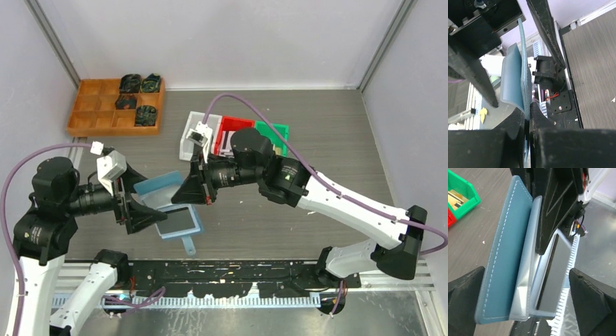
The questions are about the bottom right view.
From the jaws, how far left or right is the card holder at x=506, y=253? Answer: left: 1.3cm
